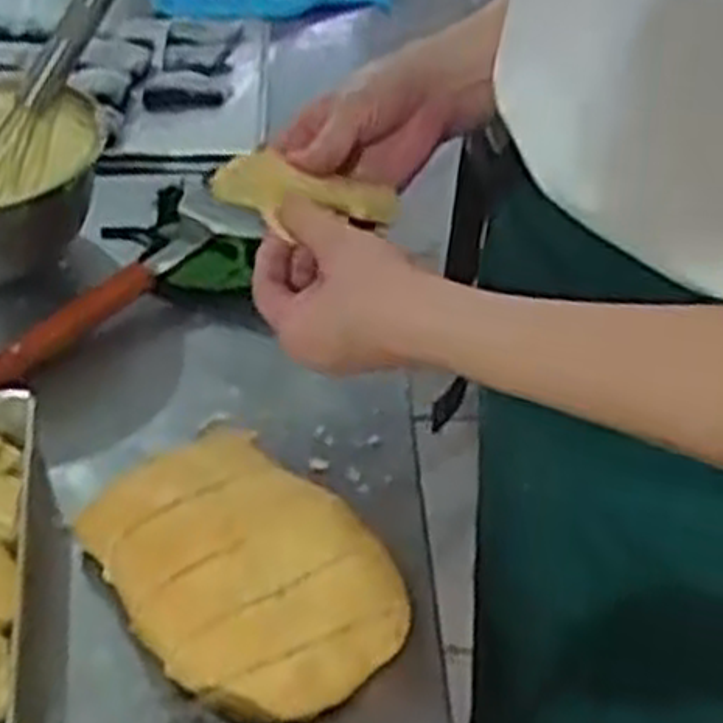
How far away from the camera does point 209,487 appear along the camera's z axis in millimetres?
610

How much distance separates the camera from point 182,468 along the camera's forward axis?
619mm

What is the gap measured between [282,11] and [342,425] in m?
0.59

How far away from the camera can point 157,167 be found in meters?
0.90

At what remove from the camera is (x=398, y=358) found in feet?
1.85

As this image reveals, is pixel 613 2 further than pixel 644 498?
No

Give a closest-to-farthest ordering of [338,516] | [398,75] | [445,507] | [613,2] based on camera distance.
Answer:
[613,2] → [338,516] → [398,75] → [445,507]

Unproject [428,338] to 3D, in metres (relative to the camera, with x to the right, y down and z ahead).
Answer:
(0.031, -0.011, 0.544)

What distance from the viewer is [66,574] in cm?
61.9

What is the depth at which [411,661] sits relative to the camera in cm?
57.7

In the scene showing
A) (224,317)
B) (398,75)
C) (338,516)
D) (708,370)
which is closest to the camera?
(708,370)

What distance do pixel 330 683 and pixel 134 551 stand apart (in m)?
0.12

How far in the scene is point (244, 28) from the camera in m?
1.06

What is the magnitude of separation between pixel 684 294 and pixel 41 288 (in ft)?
1.46

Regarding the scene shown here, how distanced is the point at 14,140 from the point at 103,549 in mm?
342

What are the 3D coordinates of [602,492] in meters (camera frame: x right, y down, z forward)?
(0.122, 0.066, 0.615)

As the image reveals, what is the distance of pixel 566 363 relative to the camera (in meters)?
0.51

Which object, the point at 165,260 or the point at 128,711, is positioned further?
the point at 165,260

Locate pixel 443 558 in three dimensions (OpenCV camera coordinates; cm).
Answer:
(10.1, 24.4, 148.9)

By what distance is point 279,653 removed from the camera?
21.96 inches

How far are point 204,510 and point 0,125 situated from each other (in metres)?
0.36

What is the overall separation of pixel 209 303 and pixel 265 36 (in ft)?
1.31
